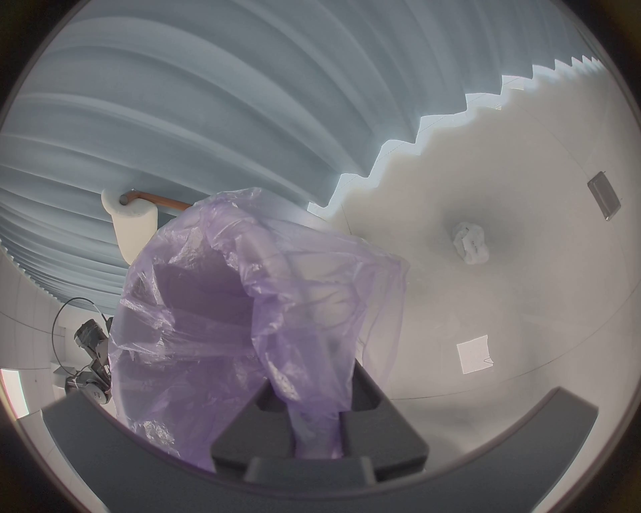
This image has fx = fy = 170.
Q: I want to know how far the spot at pixel 472,319 is from the camera. Reply in plain English.
A: Maybe 307 mm.
Q: Between the spot at pixel 438,394 and the spot at pixel 369,227, how much farther out is the latter? Reply in plain English.
A: 260 mm, approximately.
Q: whats closer to the camera the spot at pixel 264,144 or the spot at pixel 329,99
Reply in plain English.
A: The closer one is the spot at pixel 329,99.
Q: dist the spot at pixel 456,152 to the spot at pixel 438,394? Reply in plain English.
A: Looks like 670 mm.
Q: From where this photo was taken, how far away is the spot at pixel 456,152? Reply in plain English.
A: About 381 mm.
Q: Tell me if the spot at pixel 393,226 is beyond 370 mm from the camera. Return a boolean.
A: true
Q: Based on this photo, what's the distance between the spot at pixel 369,227 and the spot at pixel 393,226? Reply in plain English.
A: They're about 87 mm apart.
